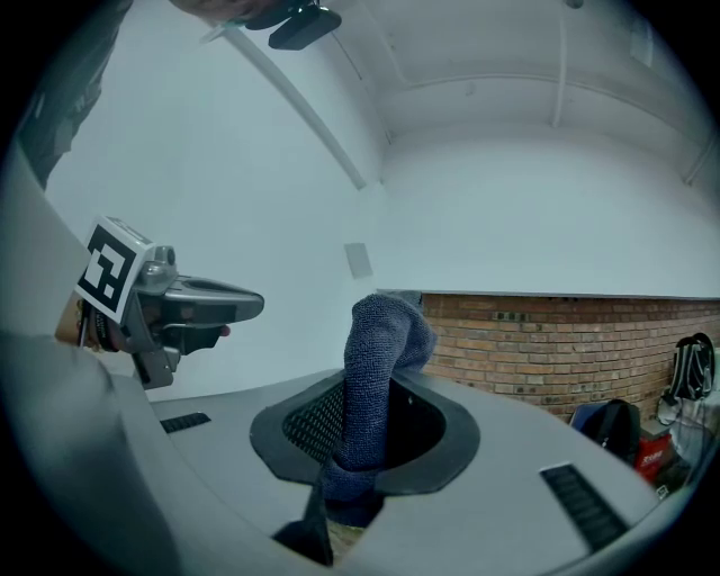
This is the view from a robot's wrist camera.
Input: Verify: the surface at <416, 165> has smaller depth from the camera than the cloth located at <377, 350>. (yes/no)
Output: no
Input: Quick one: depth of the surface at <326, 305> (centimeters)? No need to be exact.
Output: around 94cm
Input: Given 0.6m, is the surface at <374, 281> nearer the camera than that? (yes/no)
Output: no
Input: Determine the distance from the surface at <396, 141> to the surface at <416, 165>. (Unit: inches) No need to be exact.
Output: around 25in
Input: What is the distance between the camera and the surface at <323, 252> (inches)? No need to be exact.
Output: around 36in
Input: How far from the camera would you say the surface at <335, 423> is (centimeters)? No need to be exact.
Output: around 8cm
